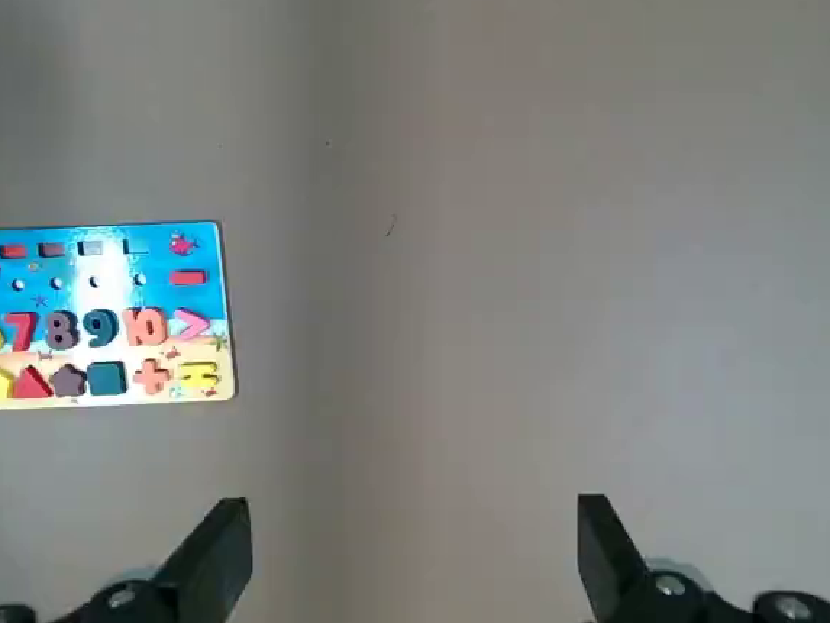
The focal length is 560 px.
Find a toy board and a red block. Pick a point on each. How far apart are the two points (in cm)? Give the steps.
Toy board: at (105, 315), depth ≈ 55.0 cm
Red block: at (31, 386), depth ≈ 56.3 cm
Difference in the image plane ≈ 11.0 cm
Depth difference = 56.3 - 55.0 = 1.3 cm
Distance = √(difference in the image plane² + depth difference²) = √(11.0² + 1.3²) = 11.1 cm
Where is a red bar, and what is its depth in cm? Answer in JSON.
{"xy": [178, 277], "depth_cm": 54.7}
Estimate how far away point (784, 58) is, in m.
0.512
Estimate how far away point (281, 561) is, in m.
0.594
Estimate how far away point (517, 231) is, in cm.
53.9
